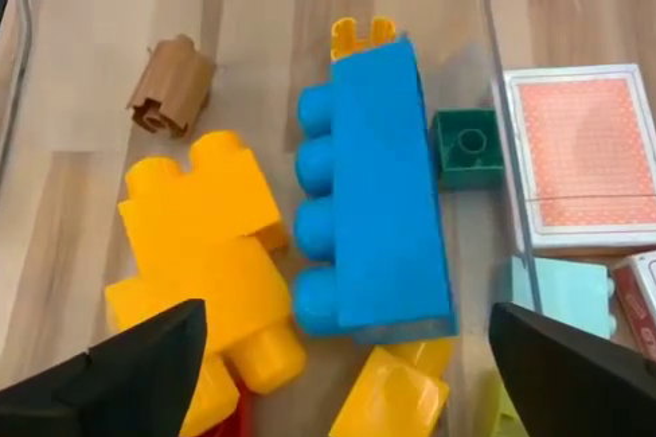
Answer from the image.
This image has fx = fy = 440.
> Could you tell me how far to the left or right the bricks seen at 377,202 is from the fingers?
right 1.5 centimeters
> How far off is the bricks seen at 377,202 from whoever took this picture?
16.5 centimeters
> Report the bricks seen at 377,202's offset above or below the gripper's aim line in the gripper's own frame.
up 1.3 centimeters
